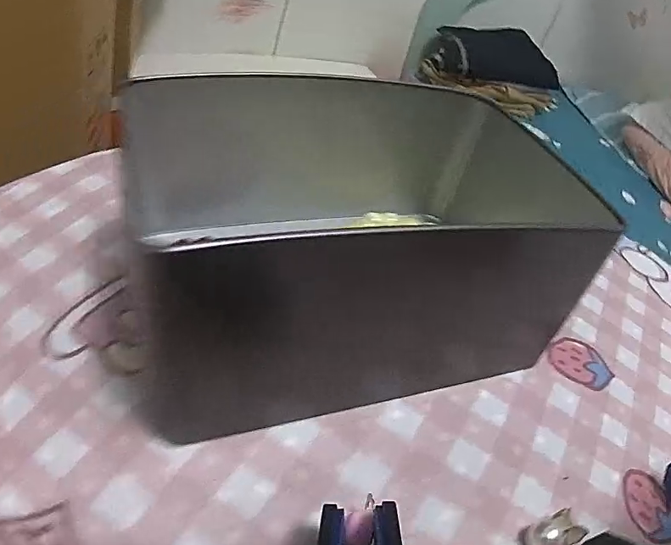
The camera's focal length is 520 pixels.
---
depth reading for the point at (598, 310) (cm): 22.9
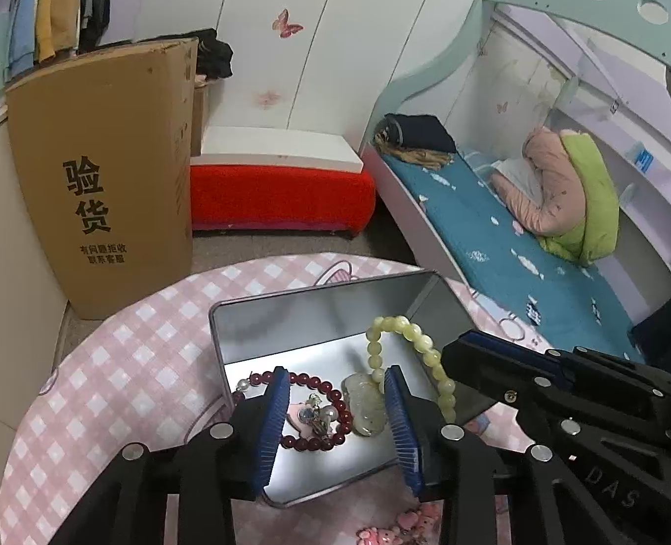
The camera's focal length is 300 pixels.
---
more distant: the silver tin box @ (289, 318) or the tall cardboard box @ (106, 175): tall cardboard box
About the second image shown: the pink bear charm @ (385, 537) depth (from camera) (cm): 12.5
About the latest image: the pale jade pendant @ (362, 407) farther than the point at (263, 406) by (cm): 8.7
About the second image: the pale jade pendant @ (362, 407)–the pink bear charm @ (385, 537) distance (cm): 8.6
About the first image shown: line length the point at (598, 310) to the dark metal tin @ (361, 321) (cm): 15.5
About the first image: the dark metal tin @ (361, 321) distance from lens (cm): 12.9
